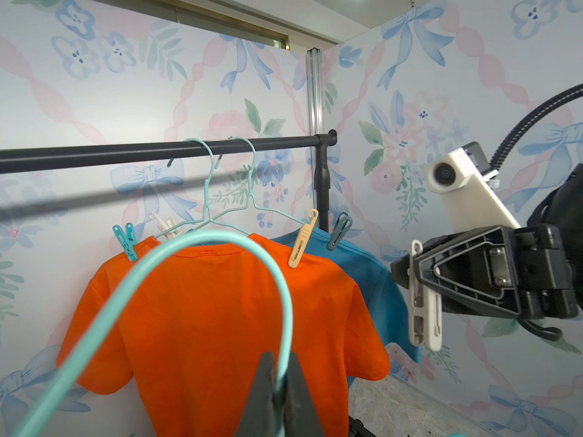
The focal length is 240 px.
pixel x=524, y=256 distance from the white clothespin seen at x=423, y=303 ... 8.1 centimetres
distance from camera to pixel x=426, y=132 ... 62.8 centimetres
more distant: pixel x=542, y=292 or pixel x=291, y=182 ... Pixel x=291, y=182
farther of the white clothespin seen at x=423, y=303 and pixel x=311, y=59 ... Pixel x=311, y=59
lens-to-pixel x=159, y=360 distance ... 38.7 centimetres
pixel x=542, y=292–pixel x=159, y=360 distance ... 47.9 centimetres
